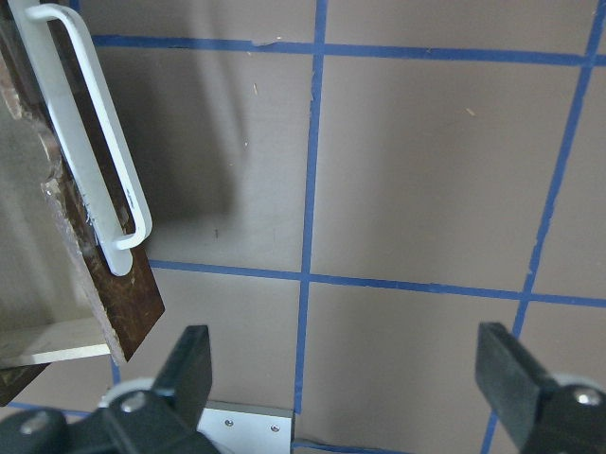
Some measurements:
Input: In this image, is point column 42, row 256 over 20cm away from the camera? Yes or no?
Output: Yes
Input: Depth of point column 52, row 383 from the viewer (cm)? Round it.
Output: Roughly 59cm.
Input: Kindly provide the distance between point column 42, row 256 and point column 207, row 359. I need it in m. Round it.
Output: Best guess: 0.31m.
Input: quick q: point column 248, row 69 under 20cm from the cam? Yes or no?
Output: No
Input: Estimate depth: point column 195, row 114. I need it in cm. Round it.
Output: About 44cm.
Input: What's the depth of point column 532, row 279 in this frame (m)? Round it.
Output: Somewhere near 0.47m.
